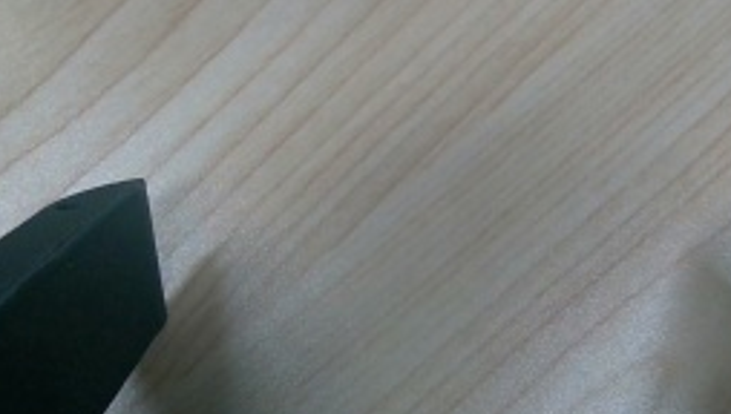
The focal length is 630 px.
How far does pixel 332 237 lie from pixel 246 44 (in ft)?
0.161

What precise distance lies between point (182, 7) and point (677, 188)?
0.117 m

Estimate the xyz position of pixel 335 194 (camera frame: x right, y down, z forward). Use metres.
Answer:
(-0.006, -0.003, 0.129)

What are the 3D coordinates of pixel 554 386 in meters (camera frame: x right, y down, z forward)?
(0.036, 0.034, 0.115)

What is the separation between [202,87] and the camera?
5.49 inches

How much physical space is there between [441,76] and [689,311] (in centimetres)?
7.0

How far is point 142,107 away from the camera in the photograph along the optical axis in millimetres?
139

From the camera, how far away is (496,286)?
12.1cm

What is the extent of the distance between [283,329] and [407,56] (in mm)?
64

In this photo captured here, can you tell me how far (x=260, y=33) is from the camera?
14.2 centimetres

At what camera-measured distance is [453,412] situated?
114 millimetres

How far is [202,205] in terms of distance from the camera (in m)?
0.131

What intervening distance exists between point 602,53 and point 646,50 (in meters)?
0.010

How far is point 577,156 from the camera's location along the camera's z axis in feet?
0.422

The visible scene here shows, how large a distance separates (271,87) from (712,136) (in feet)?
0.315

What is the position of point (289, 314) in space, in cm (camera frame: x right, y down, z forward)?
(-1.5, 2.1, 12.3)

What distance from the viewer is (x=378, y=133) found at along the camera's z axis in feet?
0.436

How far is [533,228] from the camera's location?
0.408 ft
